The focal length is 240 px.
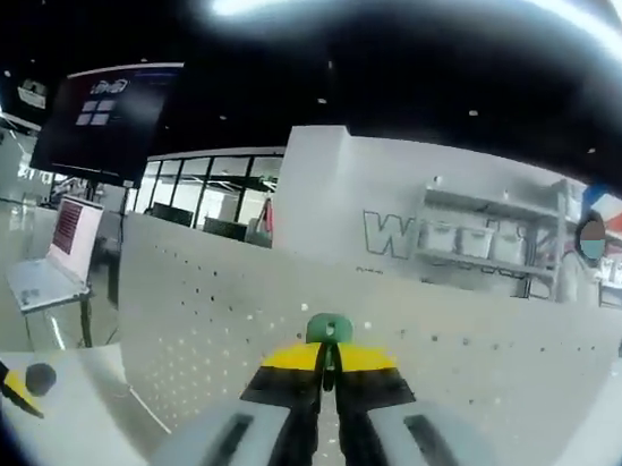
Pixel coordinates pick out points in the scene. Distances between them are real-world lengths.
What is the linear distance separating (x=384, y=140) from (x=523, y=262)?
7.226 ft

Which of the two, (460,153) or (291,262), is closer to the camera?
(291,262)

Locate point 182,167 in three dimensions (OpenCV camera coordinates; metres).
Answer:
(-2.993, -1.509, 4.868)

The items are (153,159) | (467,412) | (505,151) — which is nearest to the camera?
(467,412)

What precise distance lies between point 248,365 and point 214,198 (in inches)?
178.38

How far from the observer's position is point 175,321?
0.815 feet

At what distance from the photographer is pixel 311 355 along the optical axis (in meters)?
0.09

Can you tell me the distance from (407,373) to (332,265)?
4.11 inches

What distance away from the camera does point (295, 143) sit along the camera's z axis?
9.632 feet

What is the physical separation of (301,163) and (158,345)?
9.115 feet

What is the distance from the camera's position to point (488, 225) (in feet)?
6.78

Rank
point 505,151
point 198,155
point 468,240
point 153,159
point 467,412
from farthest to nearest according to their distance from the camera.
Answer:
point 153,159, point 198,155, point 505,151, point 468,240, point 467,412

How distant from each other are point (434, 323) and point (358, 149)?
9.471ft

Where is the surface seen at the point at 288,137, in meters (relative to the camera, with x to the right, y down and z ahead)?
(-0.342, -1.389, 3.309)

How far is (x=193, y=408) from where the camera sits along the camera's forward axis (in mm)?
229

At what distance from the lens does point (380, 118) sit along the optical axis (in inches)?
93.64

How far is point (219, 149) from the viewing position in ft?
13.79

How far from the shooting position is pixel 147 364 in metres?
0.28

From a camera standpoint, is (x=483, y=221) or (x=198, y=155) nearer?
(x=483, y=221)

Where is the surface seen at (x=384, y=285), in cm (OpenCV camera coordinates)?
(5.3, 3.8, 16.6)

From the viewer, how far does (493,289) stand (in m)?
1.89

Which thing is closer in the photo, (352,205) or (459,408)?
(459,408)
